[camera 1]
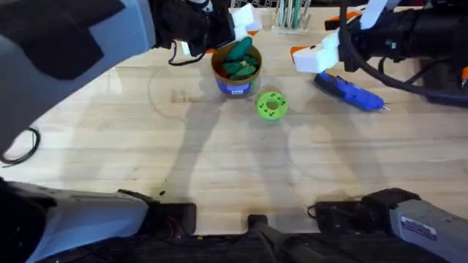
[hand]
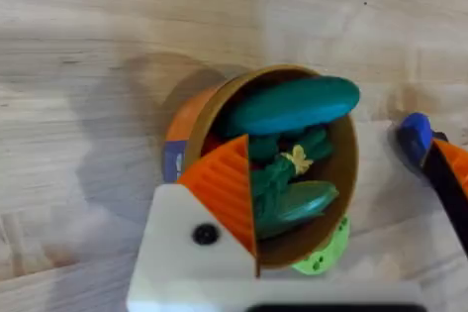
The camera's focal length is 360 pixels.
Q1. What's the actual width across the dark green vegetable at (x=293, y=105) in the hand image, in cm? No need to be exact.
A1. The estimated width of the dark green vegetable at (x=293, y=105) in the hand image is 4 centimetres.

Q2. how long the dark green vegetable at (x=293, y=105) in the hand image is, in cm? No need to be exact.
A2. Lengthwise, the dark green vegetable at (x=293, y=105) in the hand image comes in at around 9 centimetres.

